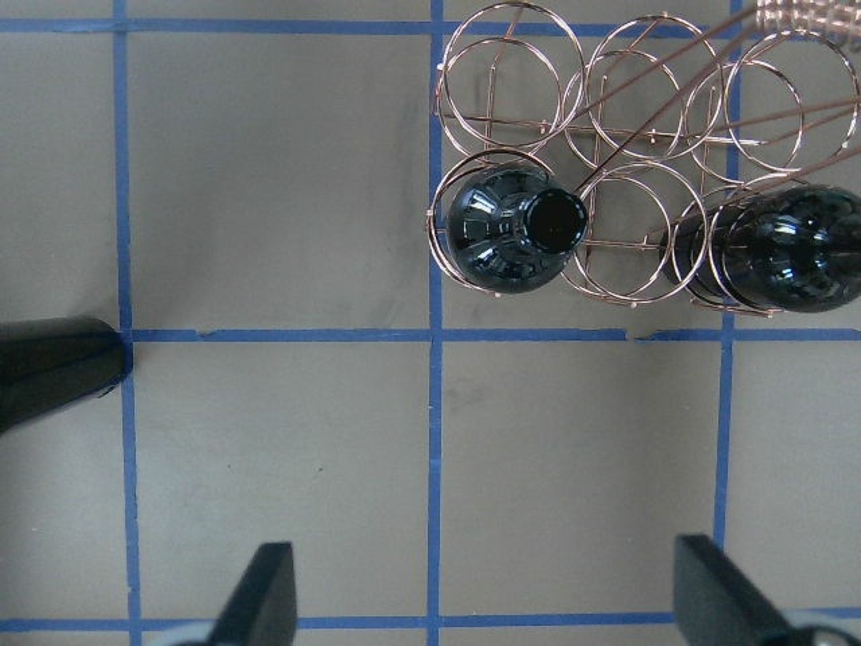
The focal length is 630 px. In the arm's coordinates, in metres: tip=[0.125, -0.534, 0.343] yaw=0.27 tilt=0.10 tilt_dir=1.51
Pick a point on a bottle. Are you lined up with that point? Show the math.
Bottle: pixel (515, 228)
Going straight down, the gripper lands at: (435, 389)
Offset right in the image ≈ 0.027 m
Offset up in the image ≈ 0.095 m
Image right, in the arm's axes = (cos(yaw), sin(yaw)) = (cos(0.27), sin(0.27)) = (0.964, 0.267)
Image up, in the arm's axes = (-sin(yaw), cos(yaw)) = (-0.267, 0.964)
Move = offset right × image right + offset up × image up = 0.027 × (0.964, 0.267) + 0.095 × (-0.267, 0.964) = (0.001, 0.099) m
Goal = tip + move = (0.125, -0.534) + (0.001, 0.099) = (0.126, -0.435) m
Length of the move = √(0.001² + 0.099²) = 0.099 m
Lined up (within 0.02 m)? 0.099 ≥ 0.02, so no
